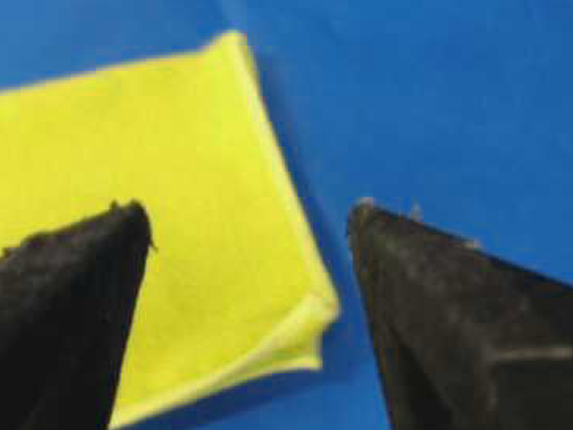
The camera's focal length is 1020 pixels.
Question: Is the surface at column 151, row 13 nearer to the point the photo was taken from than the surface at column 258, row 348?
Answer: No

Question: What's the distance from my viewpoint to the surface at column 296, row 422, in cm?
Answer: Measured from the camera, the surface at column 296, row 422 is 34.6 cm away.

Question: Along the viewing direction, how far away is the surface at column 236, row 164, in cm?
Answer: The surface at column 236, row 164 sits 38.8 cm from the camera.

